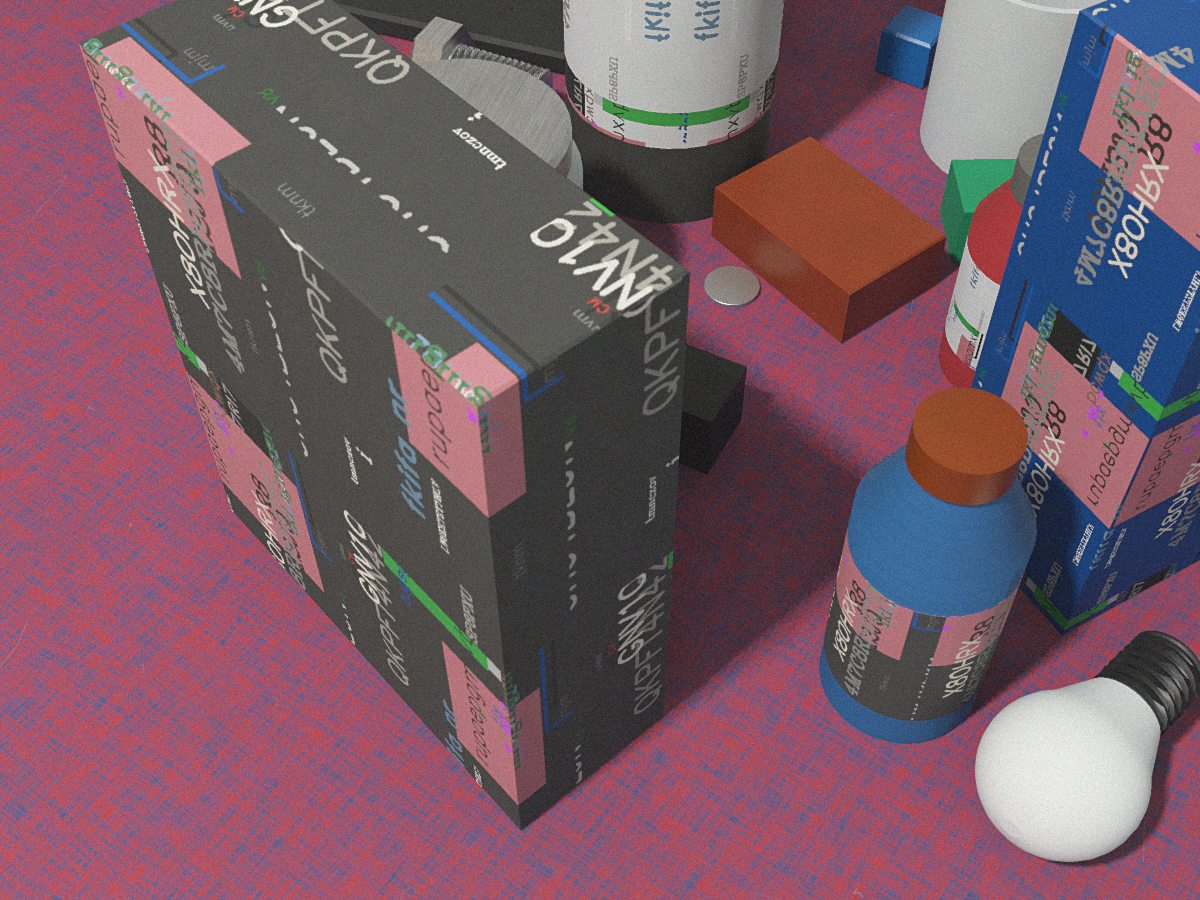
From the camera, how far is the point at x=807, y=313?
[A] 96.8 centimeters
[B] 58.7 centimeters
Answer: [B]
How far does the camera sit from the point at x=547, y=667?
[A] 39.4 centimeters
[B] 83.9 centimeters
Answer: [A]
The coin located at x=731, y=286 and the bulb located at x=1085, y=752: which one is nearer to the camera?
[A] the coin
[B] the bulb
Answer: [B]
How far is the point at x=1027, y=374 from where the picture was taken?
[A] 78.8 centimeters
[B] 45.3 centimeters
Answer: [B]
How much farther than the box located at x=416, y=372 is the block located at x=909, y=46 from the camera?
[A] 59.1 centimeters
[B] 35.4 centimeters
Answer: [B]
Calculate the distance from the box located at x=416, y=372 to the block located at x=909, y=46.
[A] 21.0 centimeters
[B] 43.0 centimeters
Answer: [B]
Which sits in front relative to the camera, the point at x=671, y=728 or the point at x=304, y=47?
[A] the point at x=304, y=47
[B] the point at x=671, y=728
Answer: [A]
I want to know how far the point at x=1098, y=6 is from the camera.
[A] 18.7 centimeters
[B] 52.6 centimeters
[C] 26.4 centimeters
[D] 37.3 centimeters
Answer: [D]
